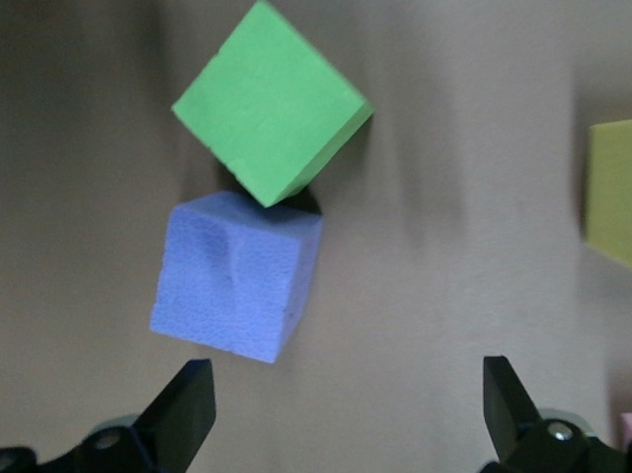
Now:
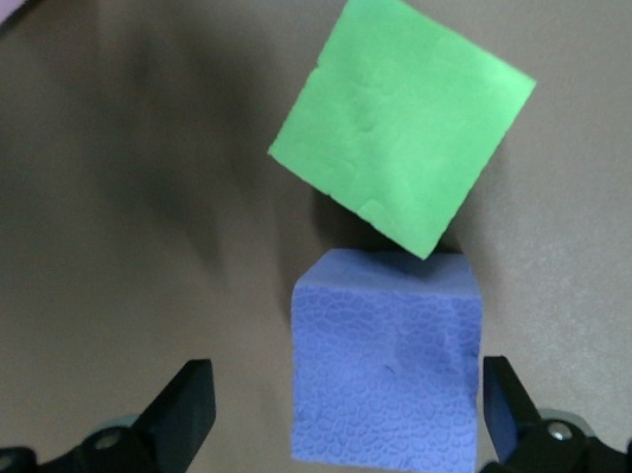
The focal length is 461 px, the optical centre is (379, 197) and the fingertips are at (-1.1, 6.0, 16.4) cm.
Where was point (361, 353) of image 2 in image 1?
[212, 264]
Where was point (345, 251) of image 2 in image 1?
[232, 195]
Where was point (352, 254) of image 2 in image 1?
[236, 197]
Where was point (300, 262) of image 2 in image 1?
[198, 196]
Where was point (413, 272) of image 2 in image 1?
[270, 217]
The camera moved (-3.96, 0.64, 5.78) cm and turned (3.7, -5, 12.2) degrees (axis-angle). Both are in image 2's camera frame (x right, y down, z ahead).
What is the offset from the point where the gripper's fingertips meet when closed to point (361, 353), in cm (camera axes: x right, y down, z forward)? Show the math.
In image 1: (212, 264)
Lens distortion: small
With the camera's turn undone = (212, 264) rotated by (-3.7, 5, -12.2) degrees = (275, 322)
Disparity in x = 275 - 361 = -86 px
Pixels from centre = 275 - 379 = -104 px
Depth = (focal length · move right - pixels from centre · move ahead) / disparity = (461 · (-3.96) - (-104) · 5.78) / (-86) = (-1825.56 - (-601.12)) / (-86) = -1224.44 / (-86) = 14.2 cm
Right of the camera = (x - centre x) · depth / focal length = (361 - 379) · 14.2 / 461 = -0.6 cm
Down from the camera = (y - centre y) · depth / focal length = (353 - 197) · 14.2 / 461 = 4.8 cm
From the fingertips = (right, down, depth) - fingertips = (-0.6, 4.8, 14.2) - (-1.1, 6.0, 16.4) = (0.5, -1.2, -2.2) cm
If I closed now, would that point be between the fingertips? maybe
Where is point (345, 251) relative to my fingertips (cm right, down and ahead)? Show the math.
In image 1: (232, 195)
Lens distortion: small
With the camera's turn undone = (232, 195) rotated by (-3.7, 5, -12.2) degrees = (280, 251)
Disparity in x = 280 - 345 = -65 px
Pixels from centre = 280 - 379 = -99 px
Depth = (focal length · move right - pixels from centre · move ahead) / disparity = (461 · (-3.96) - (-99) · 5.78) / (-65) = (-1825.56 - (-572.22)) / (-65) = -1253.34 / (-65) = 19.3 cm
Right of the camera = (x - centre x) · depth / focal length = (345 - 379) · 19.3 / 461 = -1.4 cm
Down from the camera = (y - centre y) · depth / focal length = (251 - 197) · 19.3 / 461 = 2.3 cm
From the fingertips = (right, down, depth) - fingertips = (-1.4, 2.3, 19.3) - (-1.1, 6.0, 16.4) = (-0.3, -3.7, 2.9) cm
If I closed now, would that point be between the fingertips? no
